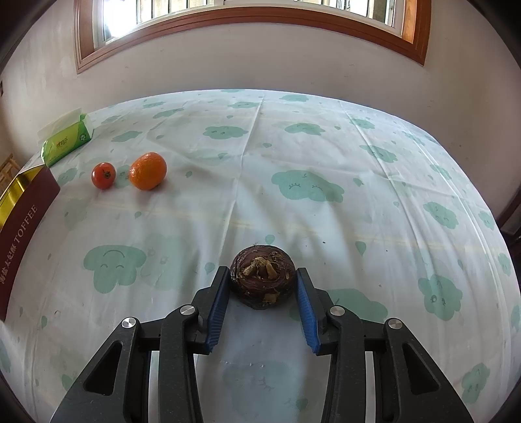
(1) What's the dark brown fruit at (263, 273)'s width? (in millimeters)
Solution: 37mm
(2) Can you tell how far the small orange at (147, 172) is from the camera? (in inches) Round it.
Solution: 6in
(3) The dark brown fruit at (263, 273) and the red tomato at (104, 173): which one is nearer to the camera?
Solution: the dark brown fruit
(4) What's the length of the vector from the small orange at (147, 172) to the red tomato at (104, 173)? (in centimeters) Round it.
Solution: 7cm
